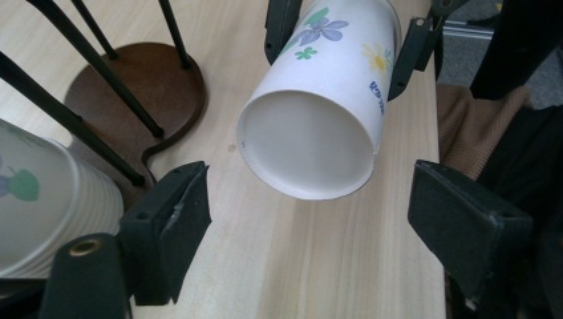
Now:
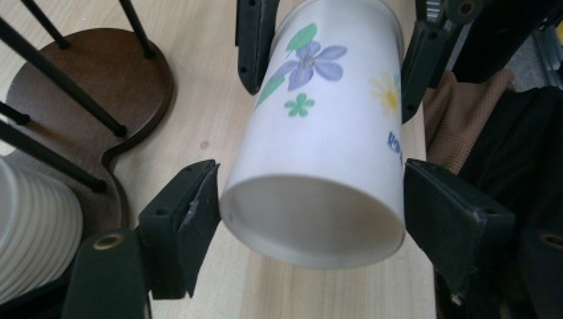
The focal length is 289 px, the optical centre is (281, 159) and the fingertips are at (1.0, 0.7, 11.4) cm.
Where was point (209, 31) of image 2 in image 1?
[239, 46]
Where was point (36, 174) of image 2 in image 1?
[90, 166]
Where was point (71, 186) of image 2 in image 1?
[114, 179]
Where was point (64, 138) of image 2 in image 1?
[110, 137]
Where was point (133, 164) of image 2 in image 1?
[167, 162]
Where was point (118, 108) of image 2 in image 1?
[157, 112]
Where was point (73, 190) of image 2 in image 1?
[116, 183]
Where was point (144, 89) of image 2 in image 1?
[180, 96]
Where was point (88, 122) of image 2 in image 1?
[131, 124]
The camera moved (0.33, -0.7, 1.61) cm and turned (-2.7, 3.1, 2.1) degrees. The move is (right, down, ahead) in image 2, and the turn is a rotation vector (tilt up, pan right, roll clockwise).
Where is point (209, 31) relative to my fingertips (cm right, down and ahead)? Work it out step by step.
Same point in image 1: (239, 46)
Lens distortion: small
With the camera's turn undone = (239, 46) rotated by (2.7, -3.1, -2.1) degrees = (217, 31)
Disparity in x = 217 − 209 = 8 px, too small to triangulate
Depth by eye ≈ 23.6 cm
Right of the camera ≈ -6.0 cm
Down from the camera ≈ -10.6 cm
From the fingertips = (right, down, depth) − fingertips = (-6.0, -10.6, 23.6) − (1.0, 0.7, 11.4) = (-7.0, -11.3, 12.2) cm
Between the fingers? no
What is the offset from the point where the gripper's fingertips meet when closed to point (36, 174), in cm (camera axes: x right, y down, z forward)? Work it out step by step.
Same point in image 1: (90, 166)
Lens distortion: small
With the camera's turn undone = (90, 166) rotated by (2.7, -3.1, -2.1) degrees = (67, 160)
Disparity in x = 67 − 36 = 31 px
Pixels from centre = 67 − 281 = -214 px
Depth = (focal length × move right − pixels from centre × move ahead) ÷ disparity = (289 × 0.33 − (-214) × 1.61) ÷ 31 = (95.37 − (-344.54)) ÷ 31 = 439.91 ÷ 31 = 14.2 cm
Right of the camera ≈ -12.2 cm
Down from the camera ≈ 0.7 cm
From the fingertips = (right, down, depth) − fingertips = (-12.2, 0.7, 14.2) − (1.0, 0.7, 11.4) = (-13.2, 0.0, 2.8) cm
Between the fingers? no
